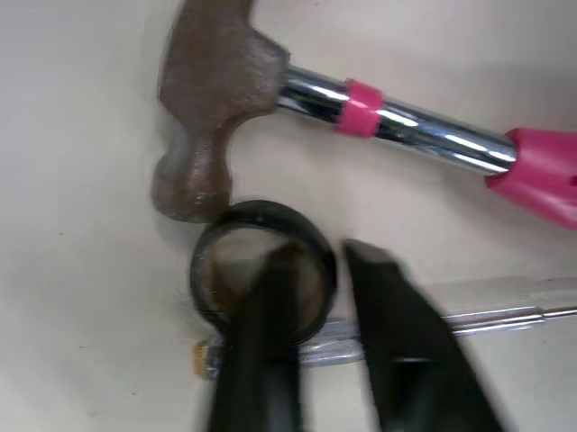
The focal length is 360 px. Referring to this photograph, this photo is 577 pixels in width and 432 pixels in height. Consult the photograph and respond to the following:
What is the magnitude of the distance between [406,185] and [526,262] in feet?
0.127

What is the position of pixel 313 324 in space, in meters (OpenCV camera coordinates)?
(0.006, 0.028, 0.095)

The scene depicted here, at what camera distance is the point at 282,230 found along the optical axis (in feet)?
0.284

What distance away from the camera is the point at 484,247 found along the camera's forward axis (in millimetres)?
91

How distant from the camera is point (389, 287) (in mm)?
74

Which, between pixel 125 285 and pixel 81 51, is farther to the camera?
pixel 125 285

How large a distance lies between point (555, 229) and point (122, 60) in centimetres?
11.1

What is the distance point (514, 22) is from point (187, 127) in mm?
71

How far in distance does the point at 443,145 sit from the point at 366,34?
0.029 metres

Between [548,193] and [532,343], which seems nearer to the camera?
[548,193]

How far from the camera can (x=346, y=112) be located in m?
0.073

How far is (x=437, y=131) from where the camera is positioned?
0.075 meters

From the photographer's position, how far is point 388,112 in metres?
0.074

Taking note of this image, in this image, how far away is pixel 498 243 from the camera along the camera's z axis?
0.090 metres

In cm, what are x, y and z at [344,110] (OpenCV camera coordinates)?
(1.1, -2.2, 7.3)

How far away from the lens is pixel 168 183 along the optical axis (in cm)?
7.8

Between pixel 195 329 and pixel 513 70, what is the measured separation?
0.109 metres

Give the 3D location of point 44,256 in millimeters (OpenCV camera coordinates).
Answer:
(-76, 12, 108)

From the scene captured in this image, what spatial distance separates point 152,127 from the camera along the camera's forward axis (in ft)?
0.280

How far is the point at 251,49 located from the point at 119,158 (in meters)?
0.046

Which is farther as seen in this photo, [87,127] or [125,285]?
[125,285]
